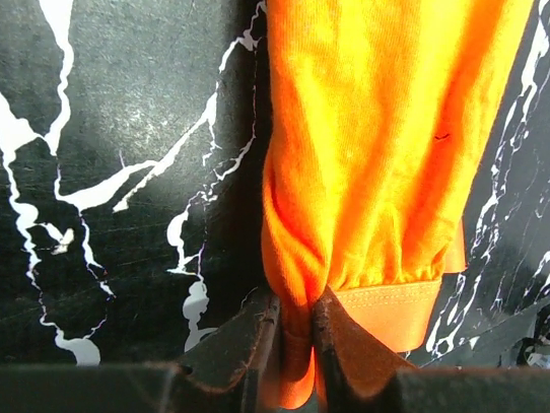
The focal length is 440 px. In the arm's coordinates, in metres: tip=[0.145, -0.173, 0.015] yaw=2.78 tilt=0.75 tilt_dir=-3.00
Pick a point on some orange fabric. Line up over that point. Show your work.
Orange fabric: pixel (377, 139)
Going straight down, the gripper lands at: (284, 279)
Gap right in the picture ≈ 0.018 m
Gap up in the picture ≈ 0.052 m
Picture right, in the arm's axes = (cos(yaw), sin(yaw)) = (cos(2.78), sin(2.78)) = (-0.935, 0.354)
Picture up, in the arm's axes = (-sin(yaw), cos(yaw)) = (-0.354, -0.935)
Move = gap right * picture right + gap up * picture up = 0.018 * (-0.935, 0.354) + 0.052 * (-0.354, -0.935) = (-0.035, -0.042) m
New position = tip + move = (0.145, -0.173) + (-0.035, -0.042) = (0.110, -0.215) m
Length of the move = sqrt((-0.035)^2 + (-0.042)^2) = 0.055 m
Lined up to begin with (within 0.02 m)? 0.055 >= 0.02, so no
